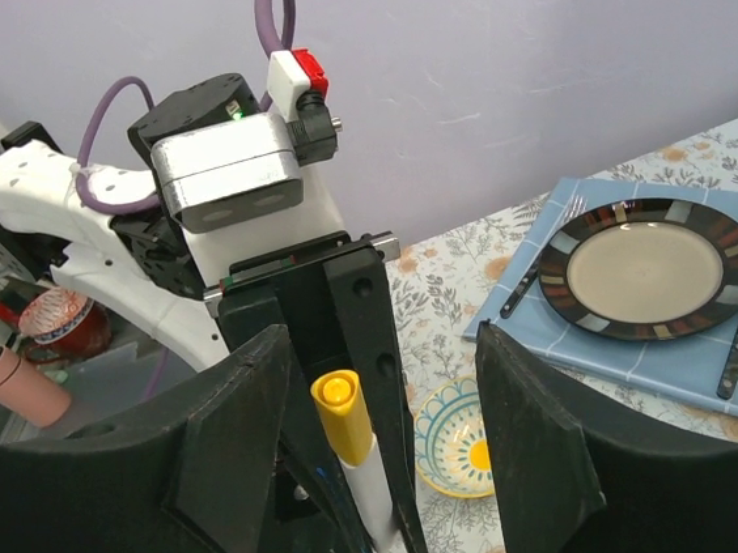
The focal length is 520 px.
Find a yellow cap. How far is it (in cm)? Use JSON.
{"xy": [336, 391], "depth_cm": 12.7}
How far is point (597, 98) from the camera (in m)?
0.719
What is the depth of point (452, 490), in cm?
46.7
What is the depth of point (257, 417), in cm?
10.9
